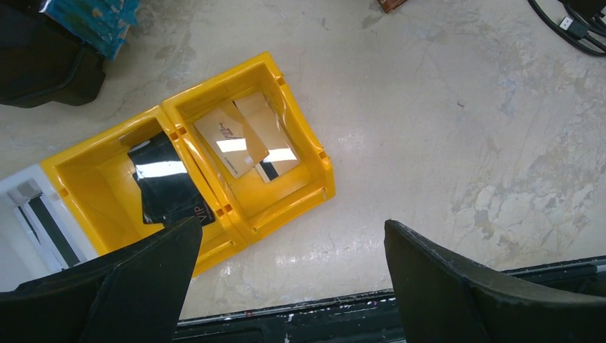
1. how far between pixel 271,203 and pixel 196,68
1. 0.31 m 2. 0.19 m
2
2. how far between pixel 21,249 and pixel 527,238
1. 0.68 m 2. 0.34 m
1
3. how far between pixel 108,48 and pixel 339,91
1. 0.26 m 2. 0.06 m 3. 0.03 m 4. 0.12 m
1
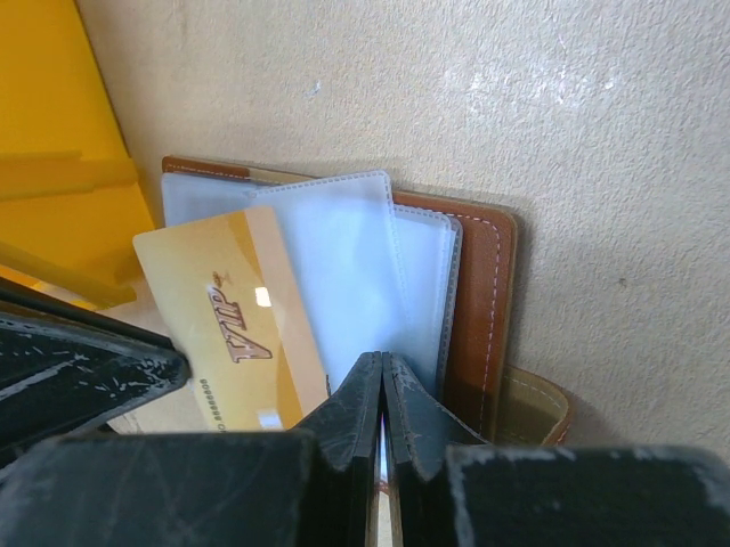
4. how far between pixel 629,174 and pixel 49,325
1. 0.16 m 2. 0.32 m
1
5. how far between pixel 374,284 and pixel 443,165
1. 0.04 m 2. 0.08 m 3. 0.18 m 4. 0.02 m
1
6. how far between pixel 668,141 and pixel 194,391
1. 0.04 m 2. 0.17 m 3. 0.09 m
2
